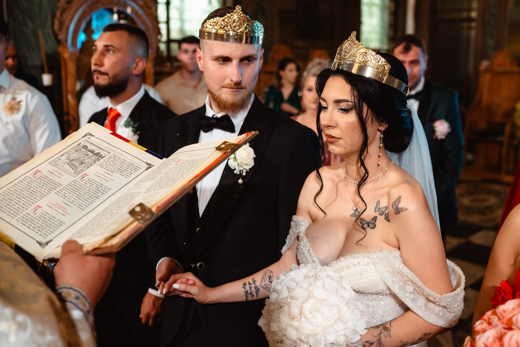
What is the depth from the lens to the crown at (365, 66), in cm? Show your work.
Edge pixels: (333, 60), (408, 86)
Actual size across the line of sight ~ 18.8 cm
Apparent size = sqrt((408 - 333)**2 + (86 - 60)**2) = 79 px
Focal length ~ 510 px
Distance from the camera = focal length * actual size / apparent size = 510 * 18.8 / 79 = 121.4 cm
